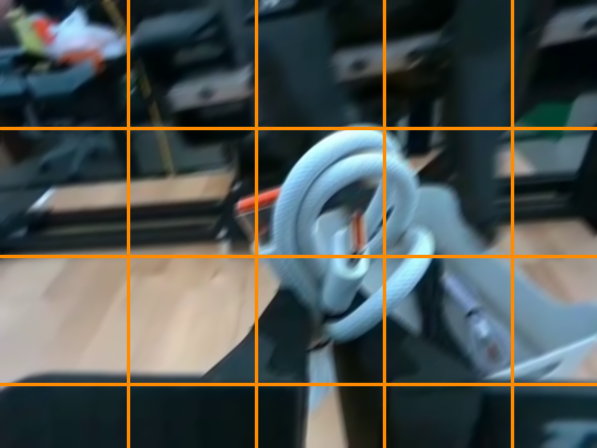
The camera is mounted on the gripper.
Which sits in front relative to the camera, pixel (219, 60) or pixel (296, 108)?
Pixel (296, 108), I think.
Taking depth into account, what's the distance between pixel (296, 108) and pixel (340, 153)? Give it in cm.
It's about 6 centimeters.
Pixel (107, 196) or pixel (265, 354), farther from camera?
Pixel (107, 196), it's more distant.
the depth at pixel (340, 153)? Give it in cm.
Roughly 8 centimeters.
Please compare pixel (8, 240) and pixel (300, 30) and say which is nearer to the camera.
Pixel (300, 30), by the look of it.
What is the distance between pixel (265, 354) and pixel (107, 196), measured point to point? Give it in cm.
63 centimeters or so.
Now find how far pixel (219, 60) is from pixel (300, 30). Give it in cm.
Approximately 4 centimeters.
